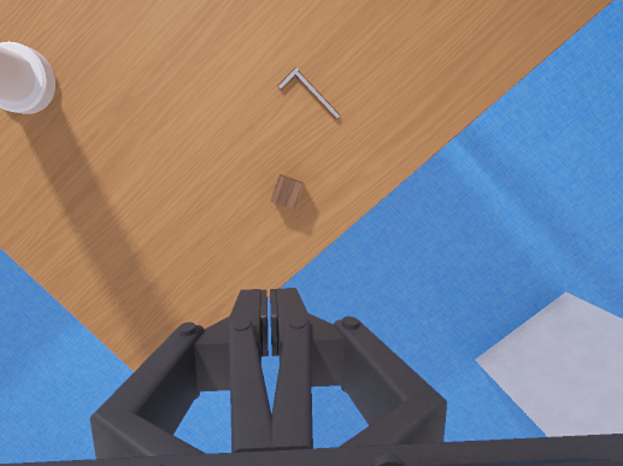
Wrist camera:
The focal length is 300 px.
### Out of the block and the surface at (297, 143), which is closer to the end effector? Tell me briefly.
Looks like the block.

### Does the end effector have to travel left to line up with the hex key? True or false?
False

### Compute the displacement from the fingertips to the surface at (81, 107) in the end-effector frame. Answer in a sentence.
You'd move 10.2 inches to the left, 4.5 inches up and 13.7 inches forward.

